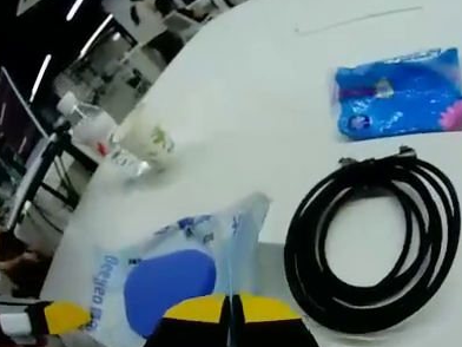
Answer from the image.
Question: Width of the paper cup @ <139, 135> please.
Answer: Something like 0.052 m.

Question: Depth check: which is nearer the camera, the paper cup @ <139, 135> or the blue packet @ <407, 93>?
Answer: That would be the blue packet.

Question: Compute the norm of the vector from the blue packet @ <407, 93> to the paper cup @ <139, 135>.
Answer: Looks like 0.302 m.

